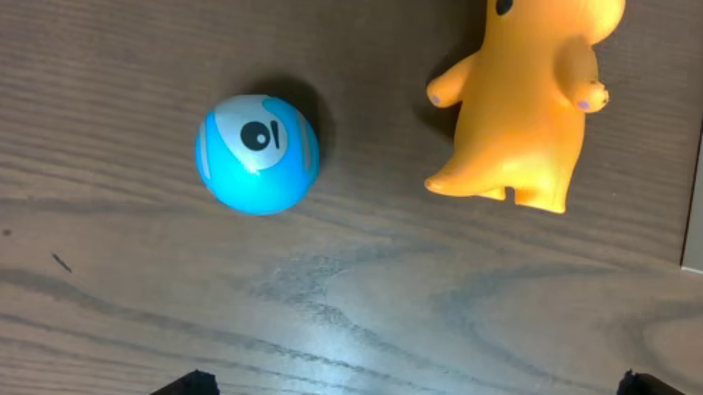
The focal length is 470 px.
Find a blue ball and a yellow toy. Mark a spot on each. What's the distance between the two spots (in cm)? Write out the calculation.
Blue ball: pixel (256, 151), depth ≈ 20.7 cm
Yellow toy: pixel (528, 88), depth ≈ 20.8 cm
Difference in the image plane ≈ 12.4 cm
Depth difference = 20.8 - 20.7 = 0.1 cm
Distance = sqrt(difference in the image plane^2 + depth difference^2) = sqrt(12.4^2 + 0.1^2) = 12.4 cm
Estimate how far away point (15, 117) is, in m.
0.255
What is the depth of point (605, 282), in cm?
28.1
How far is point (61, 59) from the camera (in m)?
0.254
